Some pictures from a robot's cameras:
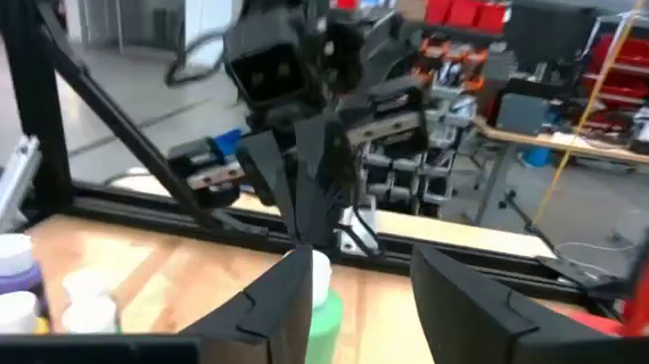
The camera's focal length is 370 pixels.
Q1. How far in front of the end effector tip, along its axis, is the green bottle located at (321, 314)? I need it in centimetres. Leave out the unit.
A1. 7.1

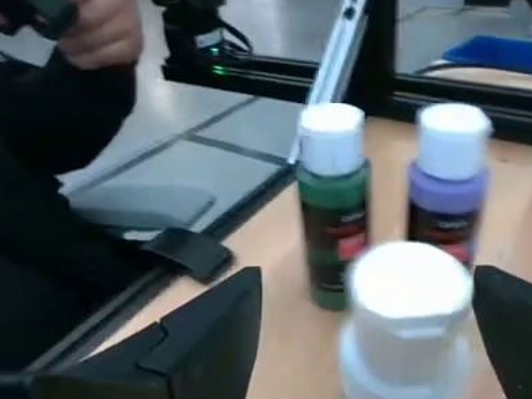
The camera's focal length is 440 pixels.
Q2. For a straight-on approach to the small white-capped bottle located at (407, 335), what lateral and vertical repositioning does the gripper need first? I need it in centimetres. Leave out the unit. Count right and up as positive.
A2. +0.7, -0.2

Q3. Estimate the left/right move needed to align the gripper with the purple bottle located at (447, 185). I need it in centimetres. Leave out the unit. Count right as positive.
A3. +3.9

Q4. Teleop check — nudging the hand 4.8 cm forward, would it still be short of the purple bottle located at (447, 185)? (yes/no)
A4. yes

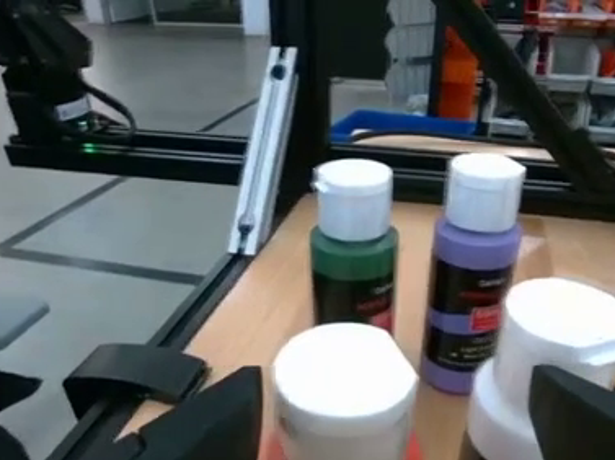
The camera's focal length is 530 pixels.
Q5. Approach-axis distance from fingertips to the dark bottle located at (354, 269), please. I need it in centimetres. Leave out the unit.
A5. 8.7

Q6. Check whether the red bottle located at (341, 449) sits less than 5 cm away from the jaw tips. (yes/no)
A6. yes

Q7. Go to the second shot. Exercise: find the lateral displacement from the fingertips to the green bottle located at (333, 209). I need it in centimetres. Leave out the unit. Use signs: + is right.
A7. -0.7

